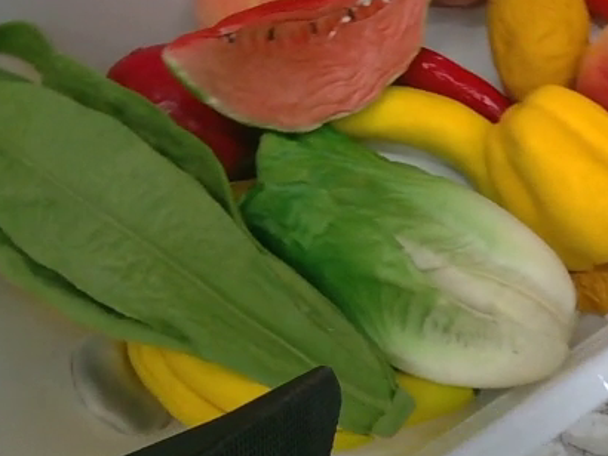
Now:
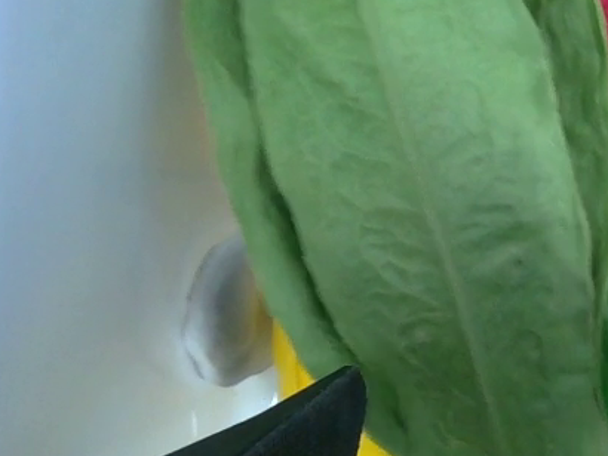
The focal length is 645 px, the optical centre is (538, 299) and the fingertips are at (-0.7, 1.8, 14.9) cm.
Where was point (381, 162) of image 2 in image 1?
[76, 215]
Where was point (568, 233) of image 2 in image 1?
[185, 187]
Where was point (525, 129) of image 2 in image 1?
[132, 158]
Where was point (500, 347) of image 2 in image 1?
[190, 257]
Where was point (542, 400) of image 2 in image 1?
[229, 269]
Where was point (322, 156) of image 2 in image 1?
[52, 236]
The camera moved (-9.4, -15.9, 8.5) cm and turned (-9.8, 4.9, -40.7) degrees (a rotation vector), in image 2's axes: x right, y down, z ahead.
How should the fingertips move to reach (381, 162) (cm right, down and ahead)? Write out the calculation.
Same point in image 1: (76, 215)
Lens distortion: small
With the camera's turn undone = (76, 215) rotated by (9.8, -4.9, 40.7) degrees = (185, -251)
Shift in y = -251 - 162 = -413 px
Pixels from centre = -251 - 299 = -550 px
Depth = (focal length * move down - pixels from centre * move ahead) / shift = (645 * (-15.9) - (-550) * 8.5) / (-413) = (-10255.5 - (-4675)) / (-413) = -5580.5 / (-413) = 13.5 cm
Right of the camera = (x - centre x) * depth / focal length = (381 - 538) * 13.5 / 645 = -3.3 cm
Down from the camera = (y - centre y) * depth / focal length = (162 - 299) * 13.5 / 645 = -2.9 cm
Offset = (right, down, depth) - fingertips = (-3.3, -2.9, 13.5) - (-0.7, 1.8, 14.9) = (-2.6, -4.7, -1.4) cm
Would closing now pinch that exact spot? no
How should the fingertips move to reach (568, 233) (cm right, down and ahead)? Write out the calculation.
Same point in image 1: (185, 187)
Lens distortion: small
With the camera's turn undone = (185, 187) rotated by (9.8, -4.9, 40.7) degrees = (305, -185)
Shift in y = -185 - 233 = -418 px
Pixels from centre = -185 - 299 = -484 px
Depth = (focal length * move down - pixels from centre * move ahead) / shift = (645 * (-15.9) - (-484) * 8.5) / (-418) = (-10255.5 - (-4114)) / (-418) = -6141.5 / (-418) = 14.7 cm
Right of the camera = (x - centre x) * depth / focal length = (568 - 538) * 14.7 / 645 = 0.7 cm
Down from the camera = (y - centre y) * depth / focal length = (233 - 299) * 14.7 / 645 = -1.5 cm
Offset = (right, down, depth) - fingertips = (0.7, -1.5, 14.7) - (-0.7, 1.8, 14.9) = (1.4, -3.3, -0.2) cm
Would closing now pinch that exact spot? no
